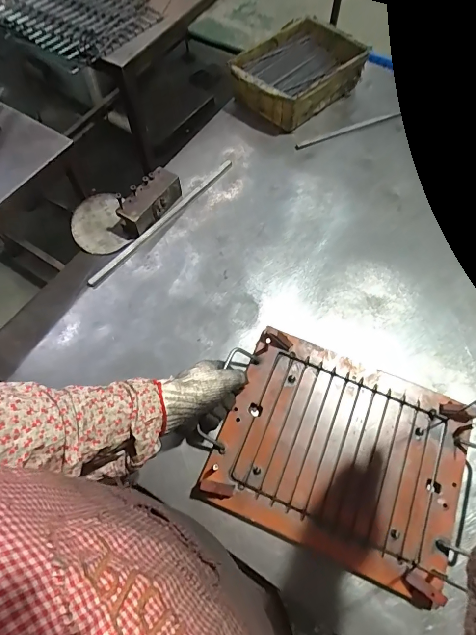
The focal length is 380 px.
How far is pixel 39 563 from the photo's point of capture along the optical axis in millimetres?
152

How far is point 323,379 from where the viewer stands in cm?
53.4

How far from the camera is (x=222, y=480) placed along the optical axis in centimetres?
48.2

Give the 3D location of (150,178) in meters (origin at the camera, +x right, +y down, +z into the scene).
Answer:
(-0.152, -0.241, 0.653)

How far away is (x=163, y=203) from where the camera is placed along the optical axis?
2.167 ft

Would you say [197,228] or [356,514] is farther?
[197,228]

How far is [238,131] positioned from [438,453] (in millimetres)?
684

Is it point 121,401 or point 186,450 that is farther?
point 186,450

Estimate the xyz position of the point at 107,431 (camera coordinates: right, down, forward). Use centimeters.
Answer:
(-12.7, 11.0, 36.3)

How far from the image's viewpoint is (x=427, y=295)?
61.5 centimetres

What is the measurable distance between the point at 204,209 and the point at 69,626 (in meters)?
0.632

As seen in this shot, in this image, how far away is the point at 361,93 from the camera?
0.825 metres

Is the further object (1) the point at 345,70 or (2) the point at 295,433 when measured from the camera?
(1) the point at 345,70

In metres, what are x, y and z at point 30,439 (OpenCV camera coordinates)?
(-0.168, 0.099, 0.303)

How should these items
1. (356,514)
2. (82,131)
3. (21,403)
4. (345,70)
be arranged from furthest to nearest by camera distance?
(82,131) > (345,70) > (356,514) > (21,403)

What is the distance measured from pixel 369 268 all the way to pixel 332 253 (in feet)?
0.214

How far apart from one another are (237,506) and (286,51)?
88.8 centimetres

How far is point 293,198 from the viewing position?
27.05 inches

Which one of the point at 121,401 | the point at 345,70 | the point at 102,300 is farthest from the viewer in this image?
the point at 345,70

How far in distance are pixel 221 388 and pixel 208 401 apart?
25mm

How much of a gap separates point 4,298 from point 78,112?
3.084ft

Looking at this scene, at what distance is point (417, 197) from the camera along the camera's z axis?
2.322ft

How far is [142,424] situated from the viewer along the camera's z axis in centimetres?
37.9
